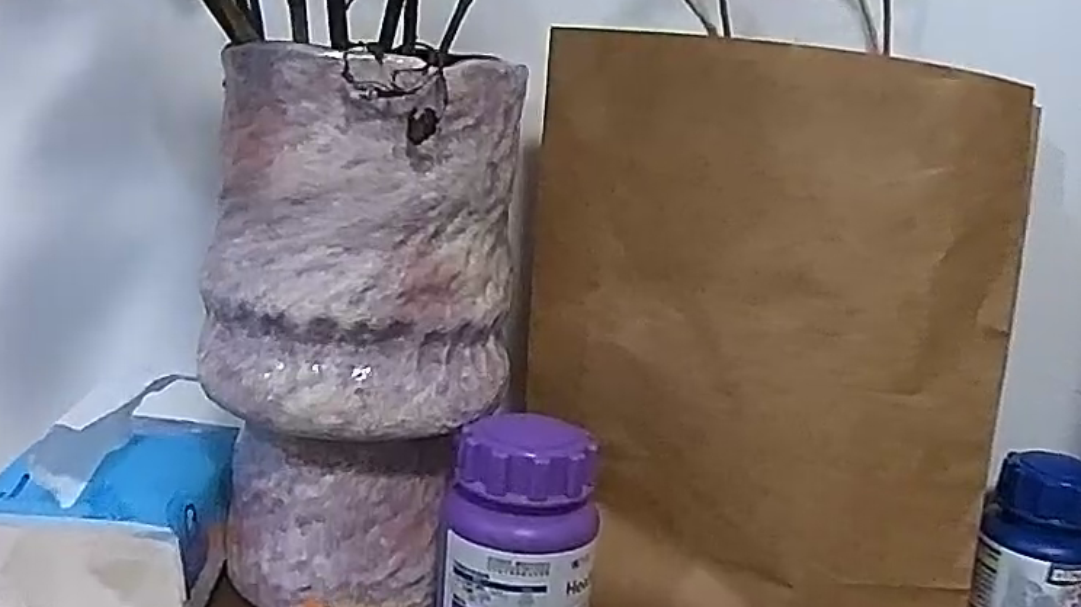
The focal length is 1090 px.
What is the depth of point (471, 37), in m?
0.47
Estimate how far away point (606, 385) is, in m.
0.45
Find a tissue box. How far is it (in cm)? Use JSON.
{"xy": [125, 559], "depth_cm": 37.9}
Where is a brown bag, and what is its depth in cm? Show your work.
Location: (779, 244)
Opposite edges: (533, 223), (1017, 276)
Size in the image = sqrt((1017 - 533)**2 + (276 - 223)**2) = 487 px
Real size ~ 20.2 cm
Depth = focal length * real size / size in the image = 1090 * 20.2 / 487 = 45.2 cm
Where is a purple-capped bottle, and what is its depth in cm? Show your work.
Location: (520, 520)
Opposite edges: (445, 521), (596, 533)
Size in the image = sqrt((596 - 445)**2 + (533 - 521)**2) = 151 px
Real size ~ 5.7 cm
Depth = focal length * real size / size in the image = 1090 * 5.7 / 151 = 41.1 cm
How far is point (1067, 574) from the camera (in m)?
0.46
